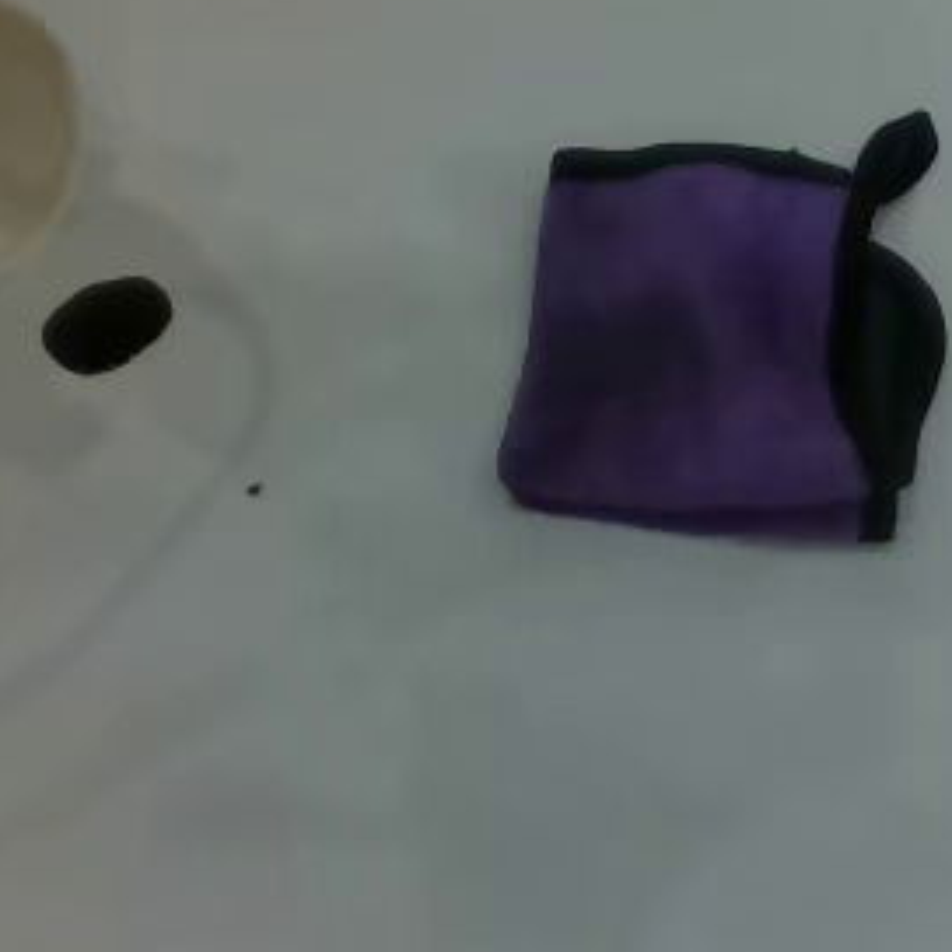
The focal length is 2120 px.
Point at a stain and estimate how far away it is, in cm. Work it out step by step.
Location: (113, 316)
Endpoints: (60, 362), (156, 285)
Size in pixels = sqrt((156 - 60)**2 + (362 - 285)**2) = 123 px
True size ~ 3.5 cm
Distance from the camera = focal length * true size / size in pixels = 2120 * 3.5 / 123 = 60.3 cm
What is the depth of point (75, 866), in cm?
52.1
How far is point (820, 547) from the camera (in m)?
0.56
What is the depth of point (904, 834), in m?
0.51
